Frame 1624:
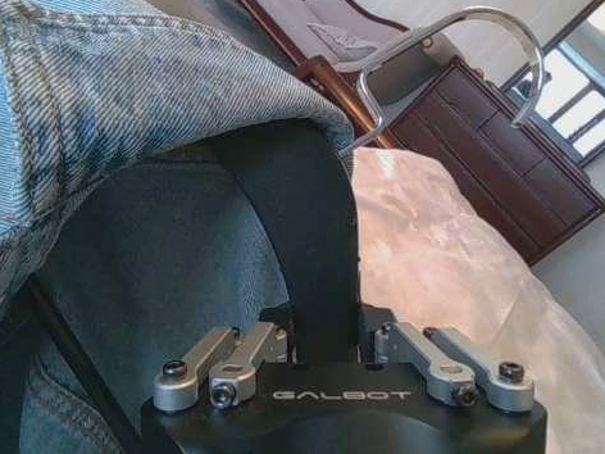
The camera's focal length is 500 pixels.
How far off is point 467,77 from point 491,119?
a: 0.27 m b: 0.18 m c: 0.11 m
a: 0.27 m
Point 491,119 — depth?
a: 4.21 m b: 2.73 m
b: 2.73 m
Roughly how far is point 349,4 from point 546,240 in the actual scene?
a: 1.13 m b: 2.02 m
b: 2.02 m
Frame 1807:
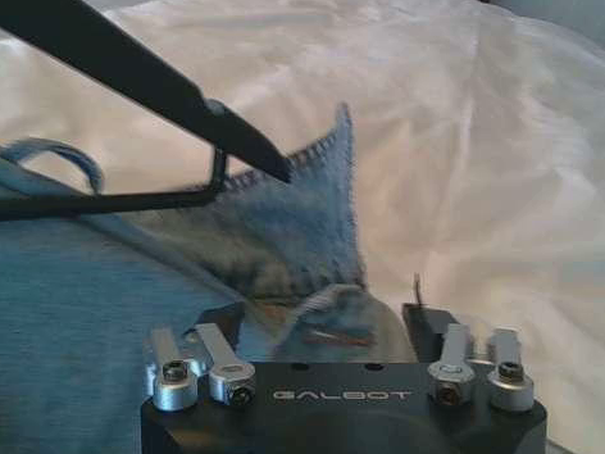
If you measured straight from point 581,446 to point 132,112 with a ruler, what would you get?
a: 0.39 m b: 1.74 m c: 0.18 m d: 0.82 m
a: 0.39 m
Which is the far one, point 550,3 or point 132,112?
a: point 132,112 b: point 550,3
b: point 550,3
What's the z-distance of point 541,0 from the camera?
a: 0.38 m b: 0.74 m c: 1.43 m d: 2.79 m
d: 2.79 m
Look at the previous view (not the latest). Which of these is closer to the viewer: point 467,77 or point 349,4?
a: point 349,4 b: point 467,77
b: point 467,77
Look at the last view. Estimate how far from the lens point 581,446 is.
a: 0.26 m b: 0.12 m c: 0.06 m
a: 0.26 m
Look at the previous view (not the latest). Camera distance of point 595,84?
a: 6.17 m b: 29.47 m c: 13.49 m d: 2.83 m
d: 2.83 m
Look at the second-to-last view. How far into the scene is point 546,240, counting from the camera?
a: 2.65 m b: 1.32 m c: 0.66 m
a: 2.65 m
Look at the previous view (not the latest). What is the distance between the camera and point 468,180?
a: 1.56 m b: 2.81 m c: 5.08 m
b: 2.81 m
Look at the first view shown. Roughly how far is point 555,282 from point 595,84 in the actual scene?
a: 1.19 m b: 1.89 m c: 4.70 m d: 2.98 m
a: 1.19 m
